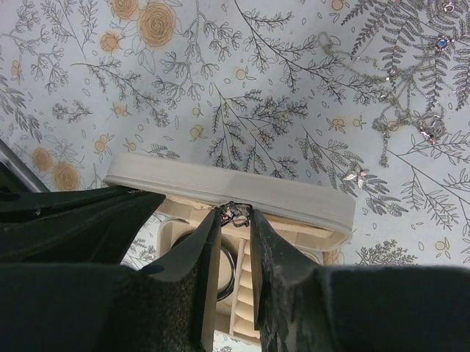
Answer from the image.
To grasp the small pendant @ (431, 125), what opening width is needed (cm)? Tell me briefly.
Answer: Measured across, the small pendant @ (431, 125) comes to 2.2 cm.
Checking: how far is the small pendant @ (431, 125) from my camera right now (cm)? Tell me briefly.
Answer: The camera depth at the small pendant @ (431, 125) is 22.1 cm.
